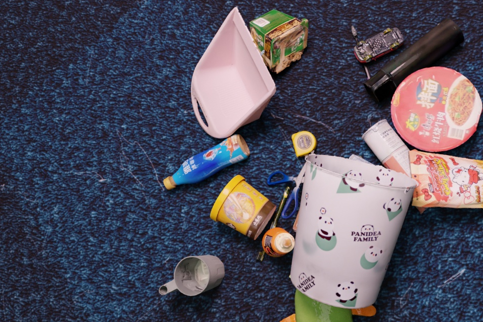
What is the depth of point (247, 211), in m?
1.004
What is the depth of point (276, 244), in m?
0.974
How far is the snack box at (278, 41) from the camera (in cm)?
111.2
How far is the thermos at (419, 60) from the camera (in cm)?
105.9
